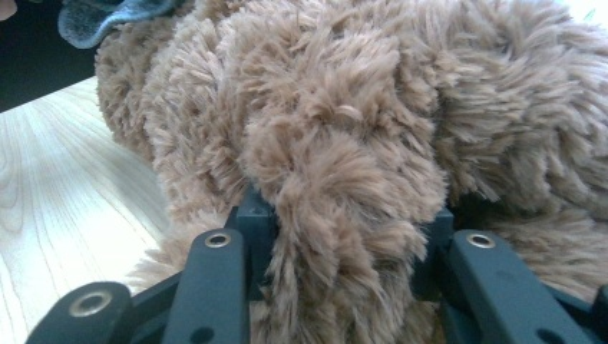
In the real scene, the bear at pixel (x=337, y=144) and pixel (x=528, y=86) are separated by 0.050 m, point to point.
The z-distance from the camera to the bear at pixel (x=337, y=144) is 0.079 m.
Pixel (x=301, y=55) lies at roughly 0.088 m from the camera.
